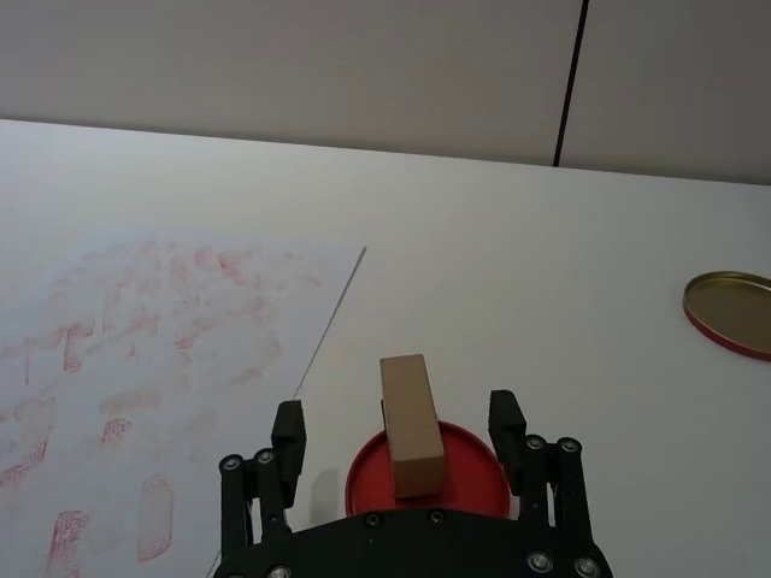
The true width of the stamp is 1.9cm.
Looking through the camera, the stamp is about 17.5cm away.
In camera coordinates, the gold lid has a depth of 26.8cm.
A ruler laid along the stamp would read about 5.5cm.
